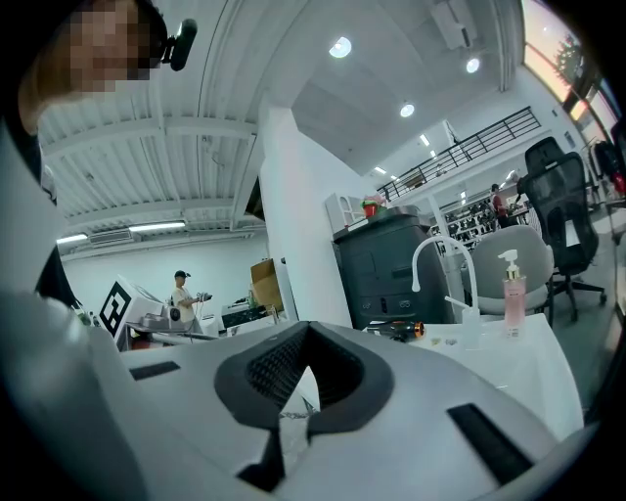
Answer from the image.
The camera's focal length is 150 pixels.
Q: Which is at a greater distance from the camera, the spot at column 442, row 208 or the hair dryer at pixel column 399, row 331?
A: spot at column 442, row 208
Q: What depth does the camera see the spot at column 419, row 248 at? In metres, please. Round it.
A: 0.46
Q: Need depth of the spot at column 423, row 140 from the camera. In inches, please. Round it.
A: 159
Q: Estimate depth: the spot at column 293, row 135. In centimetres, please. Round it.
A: 108
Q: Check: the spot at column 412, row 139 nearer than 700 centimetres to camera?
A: yes
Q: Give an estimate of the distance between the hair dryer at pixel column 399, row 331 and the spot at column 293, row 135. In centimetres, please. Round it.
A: 150
